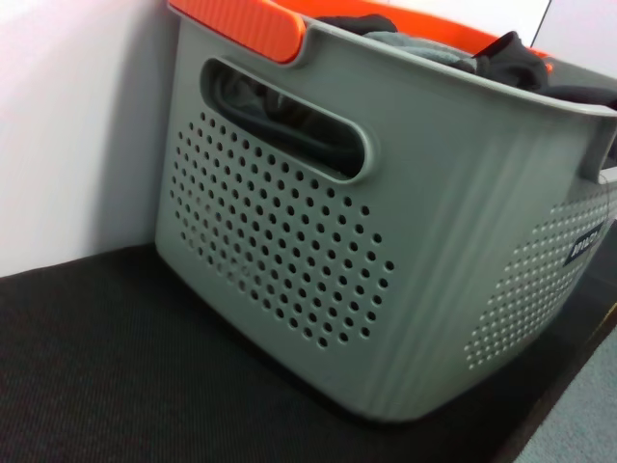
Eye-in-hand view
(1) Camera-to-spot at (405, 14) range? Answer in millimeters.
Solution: 545 millimeters
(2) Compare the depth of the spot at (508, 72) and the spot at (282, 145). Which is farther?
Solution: The spot at (508, 72)
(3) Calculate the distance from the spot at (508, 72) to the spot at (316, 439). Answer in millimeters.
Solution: 313 millimeters
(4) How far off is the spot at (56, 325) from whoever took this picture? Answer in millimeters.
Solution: 333 millimeters
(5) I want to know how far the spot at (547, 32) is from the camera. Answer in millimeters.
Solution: 774 millimeters
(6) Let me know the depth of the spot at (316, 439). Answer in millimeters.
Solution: 308 millimeters
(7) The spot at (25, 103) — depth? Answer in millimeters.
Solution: 324 millimeters
